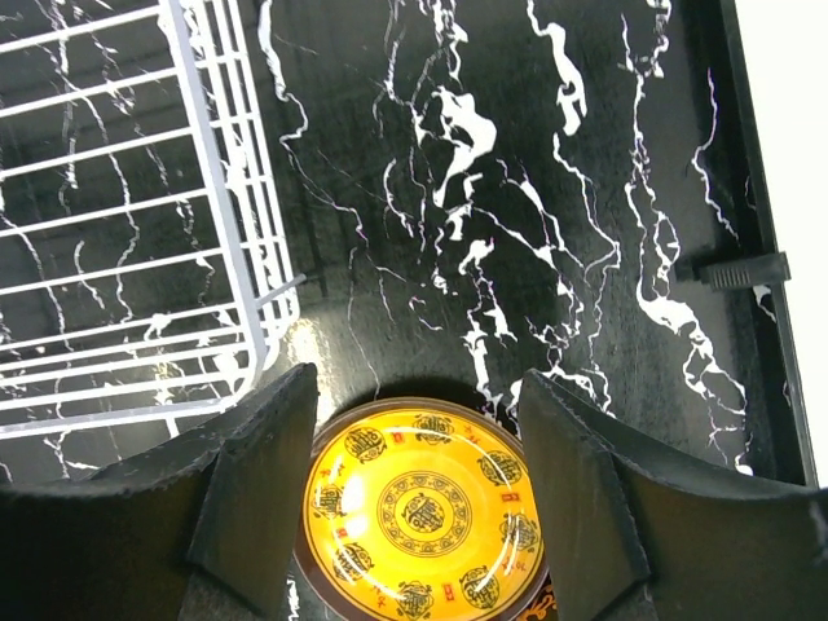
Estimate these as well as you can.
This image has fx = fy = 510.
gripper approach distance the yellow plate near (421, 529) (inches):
0.5
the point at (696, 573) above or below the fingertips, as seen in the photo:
below
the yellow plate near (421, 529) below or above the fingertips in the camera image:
below
